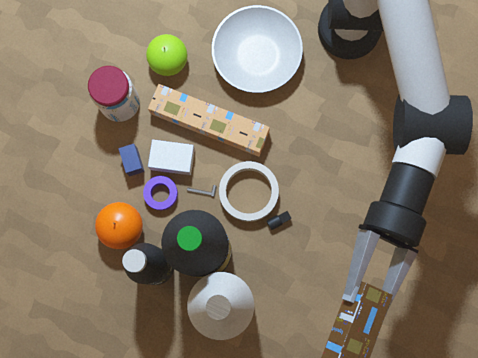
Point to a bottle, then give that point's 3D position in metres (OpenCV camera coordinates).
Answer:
(196, 244), at (-0.052, 0.080, 0.869)

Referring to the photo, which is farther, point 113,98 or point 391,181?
point 113,98

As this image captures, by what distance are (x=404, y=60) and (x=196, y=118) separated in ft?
1.27

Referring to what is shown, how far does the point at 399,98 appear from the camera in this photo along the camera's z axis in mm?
980

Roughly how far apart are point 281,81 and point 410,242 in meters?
0.39

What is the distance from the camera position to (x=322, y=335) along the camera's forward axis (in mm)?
1153

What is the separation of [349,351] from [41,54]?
72.9 cm

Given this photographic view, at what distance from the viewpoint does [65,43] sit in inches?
48.72

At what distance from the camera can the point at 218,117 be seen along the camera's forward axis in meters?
1.17

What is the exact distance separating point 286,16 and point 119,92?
0.31m

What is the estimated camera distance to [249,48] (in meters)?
1.23

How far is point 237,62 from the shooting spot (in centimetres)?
122.3

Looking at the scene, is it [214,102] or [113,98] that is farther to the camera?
[214,102]

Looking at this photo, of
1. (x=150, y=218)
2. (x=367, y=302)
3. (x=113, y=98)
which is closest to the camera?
(x=367, y=302)

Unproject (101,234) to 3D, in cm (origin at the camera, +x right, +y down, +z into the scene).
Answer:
(-21.8, 8.8, 112.5)

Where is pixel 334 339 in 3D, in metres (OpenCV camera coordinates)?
(0.123, 0.209, 0.923)

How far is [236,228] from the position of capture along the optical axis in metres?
1.18

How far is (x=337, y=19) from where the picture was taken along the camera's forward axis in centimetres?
109.4
